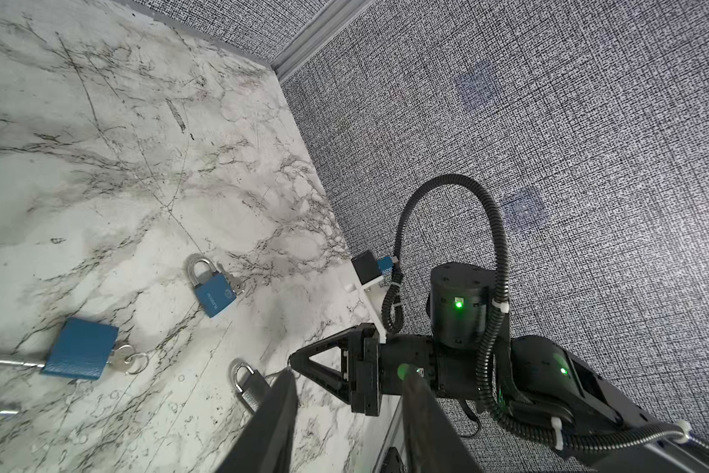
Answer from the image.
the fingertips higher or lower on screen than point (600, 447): Higher.
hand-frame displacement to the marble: 24.2 centimetres to the left; 1.1 centimetres up; 24.5 centimetres forward.
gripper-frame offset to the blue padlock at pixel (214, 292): 14.5 centimetres to the left; 12.7 centimetres down; 19.7 centimetres forward.
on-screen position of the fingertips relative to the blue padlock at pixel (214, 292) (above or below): Below.
